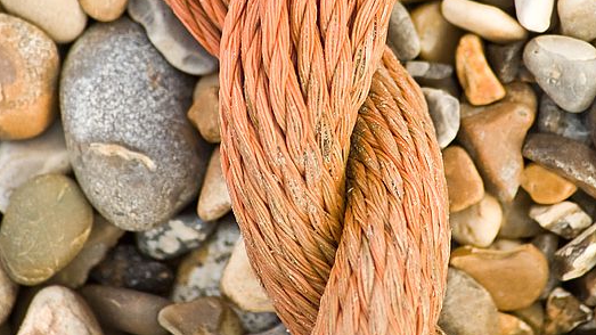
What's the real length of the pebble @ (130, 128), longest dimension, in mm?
About 67 millimetres.
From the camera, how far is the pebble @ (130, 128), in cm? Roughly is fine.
About 47 centimetres.
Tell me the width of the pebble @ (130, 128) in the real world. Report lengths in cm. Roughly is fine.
About 4 centimetres.
